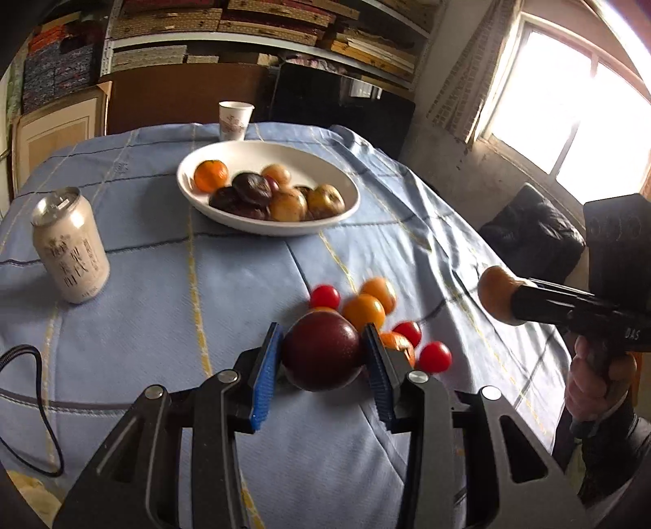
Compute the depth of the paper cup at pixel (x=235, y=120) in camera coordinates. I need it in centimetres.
Roughly 41.1cm.
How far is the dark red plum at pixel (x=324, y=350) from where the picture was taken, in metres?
Roughly 0.103m.
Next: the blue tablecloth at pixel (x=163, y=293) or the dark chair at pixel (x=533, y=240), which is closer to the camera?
The blue tablecloth is nearer the lens.
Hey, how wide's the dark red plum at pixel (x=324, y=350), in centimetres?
The dark red plum at pixel (x=324, y=350): about 3.6cm.
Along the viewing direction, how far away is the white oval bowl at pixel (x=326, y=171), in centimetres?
Somewhere near 40.1cm.
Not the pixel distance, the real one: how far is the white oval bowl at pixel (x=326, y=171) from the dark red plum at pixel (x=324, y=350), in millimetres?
About 358mm apart.
